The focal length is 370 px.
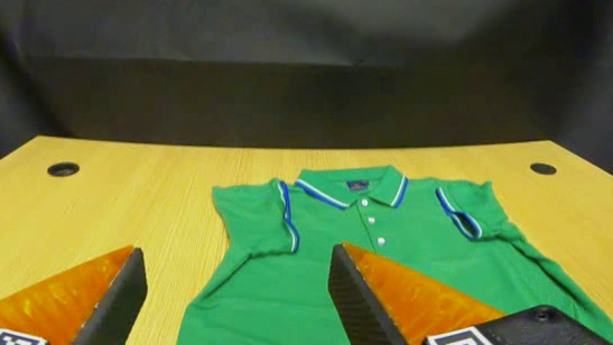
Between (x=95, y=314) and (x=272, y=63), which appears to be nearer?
(x=95, y=314)

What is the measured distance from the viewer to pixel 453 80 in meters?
0.610

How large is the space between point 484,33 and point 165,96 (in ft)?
1.974

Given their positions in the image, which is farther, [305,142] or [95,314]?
[305,142]

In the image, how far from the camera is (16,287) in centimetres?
25.4

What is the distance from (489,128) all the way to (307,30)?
1.430ft

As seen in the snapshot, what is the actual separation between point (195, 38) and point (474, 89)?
52.5cm

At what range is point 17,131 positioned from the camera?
0.566 meters

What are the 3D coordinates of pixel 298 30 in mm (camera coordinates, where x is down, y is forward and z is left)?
(-257, 537, 8)

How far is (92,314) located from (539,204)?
1.824ft

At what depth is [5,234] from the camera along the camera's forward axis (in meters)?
0.311

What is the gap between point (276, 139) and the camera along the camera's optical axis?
631 millimetres

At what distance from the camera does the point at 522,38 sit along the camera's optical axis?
0.582 m

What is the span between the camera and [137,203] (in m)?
0.430

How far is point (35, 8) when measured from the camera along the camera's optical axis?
1.468ft

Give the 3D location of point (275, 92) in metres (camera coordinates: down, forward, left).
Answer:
(-0.152, 0.586, 0.052)
